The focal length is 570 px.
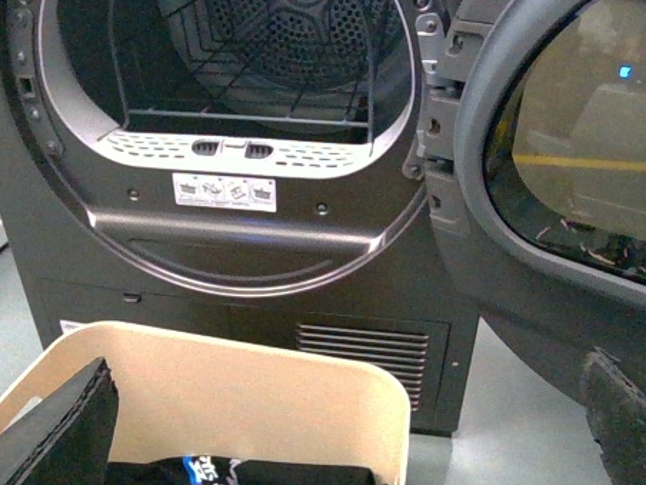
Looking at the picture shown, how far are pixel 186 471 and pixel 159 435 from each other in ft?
0.164

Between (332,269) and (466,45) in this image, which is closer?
(466,45)

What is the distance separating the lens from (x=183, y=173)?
61.2cm

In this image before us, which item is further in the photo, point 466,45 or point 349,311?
point 349,311

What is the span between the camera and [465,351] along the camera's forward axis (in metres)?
0.660

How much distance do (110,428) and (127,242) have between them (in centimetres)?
59.7

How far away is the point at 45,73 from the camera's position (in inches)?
22.44

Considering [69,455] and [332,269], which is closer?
[69,455]

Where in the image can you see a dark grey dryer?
(232, 77)

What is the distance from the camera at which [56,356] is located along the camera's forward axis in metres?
0.556

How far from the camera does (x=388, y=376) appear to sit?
0.527 metres

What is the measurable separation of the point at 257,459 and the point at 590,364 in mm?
582

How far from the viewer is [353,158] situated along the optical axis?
598 mm

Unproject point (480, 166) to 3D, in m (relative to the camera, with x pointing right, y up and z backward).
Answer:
(0.112, 0.054, -0.413)

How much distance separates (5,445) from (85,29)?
0.631 m

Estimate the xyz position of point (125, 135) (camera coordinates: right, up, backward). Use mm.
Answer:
(-234, 127, -658)

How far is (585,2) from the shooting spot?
341mm

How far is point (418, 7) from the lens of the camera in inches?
18.37
